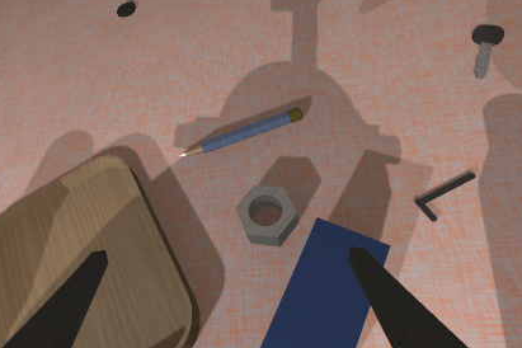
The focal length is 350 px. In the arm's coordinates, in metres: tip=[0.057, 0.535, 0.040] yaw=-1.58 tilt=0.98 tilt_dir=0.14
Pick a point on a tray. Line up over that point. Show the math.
Tray: at (52, 249)
Going straight down, the gripper lands at: (265, 308)
Offset right in the image ≈ -0.149 m
Offset up in the image ≈ 0.045 m
Image right, in the arm's axes = (cos(yaw), sin(yaw)) = (cos(-1.58), sin(-1.58)) = (-0.009, -1.000)
Image up, in the arm's axes = (-sin(yaw), cos(yaw)) = (1.000, -0.009)
Move = offset right * image right + offset up * image up = -0.149 * (-0.009, -1.000) + 0.045 * (1.000, -0.009) = (0.046, 0.149) m
New position = tip + move = (0.057, 0.535) + (0.046, 0.149) = (0.103, 0.684) m
Length of the move = sqrt(0.046^2 + 0.149^2) = 0.156 m
Lined up already (within 0.02 m)? 0.156 >= 0.02, so no
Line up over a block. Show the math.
Block: at (323, 307)
Going straight down, the gripper lands at: (265, 308)
Offset right in the image ≈ 0.029 m
Offset up in the image ≈ -0.007 m
Image right, in the arm's axes = (cos(yaw), sin(yaw)) = (cos(-1.58), sin(-1.58)) = (-0.009, -1.000)
Image up, in the arm's axes = (-sin(yaw), cos(yaw)) = (1.000, -0.009)
Move = offset right * image right + offset up * image up = 0.029 * (-0.009, -1.000) + (-0.007) * (1.000, -0.009) = (-0.007, -0.029) m
New position = tip + move = (0.057, 0.535) + (-0.007, -0.029) = (0.050, 0.506) m
Length of the move = sqrt((-0.007)^2 + (-0.029)^2) = 0.030 m
Lined up already (within 0.02 m)? 0.030 >= 0.02, so no
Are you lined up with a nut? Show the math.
Nut: at (266, 200)
Going straight down, the gripper lands at: (265, 308)
Offset right in the image ≈ 0.006 m
Offset up in the image ≈ 0.062 m
Image right, in the arm's axes = (cos(yaw), sin(yaw)) = (cos(-1.58), sin(-1.58)) = (-0.009, -1.000)
Image up, in the arm's axes = (-sin(yaw), cos(yaw)) = (1.000, -0.009)
Move = offset right * image right + offset up * image up = 0.006 * (-0.009, -1.000) + 0.062 * (1.000, -0.009) = (0.062, -0.007) m
New position = tip + move = (0.057, 0.535) + (0.062, -0.007) = (0.119, 0.528) m
Length of the move = sqrt(0.062^2 + (-0.007)^2) = 0.062 m
Lined up (within 0.02 m)? 0.062 >= 0.02, so no
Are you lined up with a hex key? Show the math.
Hex key: at (441, 192)
Going straight down, the gripper lands at: (265, 308)
Offset right in the image ≈ 0.105 m
Offset up in the image ≈ 0.058 m
Image right, in the arm's axes = (cos(yaw), sin(yaw)) = (cos(-1.58), sin(-1.58)) = (-0.009, -1.000)
Image up, in the arm's axes = (-sin(yaw), cos(yaw)) = (1.000, -0.009)
Move = offset right * image right + offset up * image up = 0.105 * (-0.009, -1.000) + 0.058 * (1.000, -0.009) = (0.057, -0.106) m
New position = tip + move = (0.057, 0.535) + (0.057, -0.106) = (0.114, 0.429) m
Length of the move = sqrt(0.057^2 + (-0.106)^2) = 0.120 m
Lined up (within 0.02 m)? 0.120 >= 0.02, so no
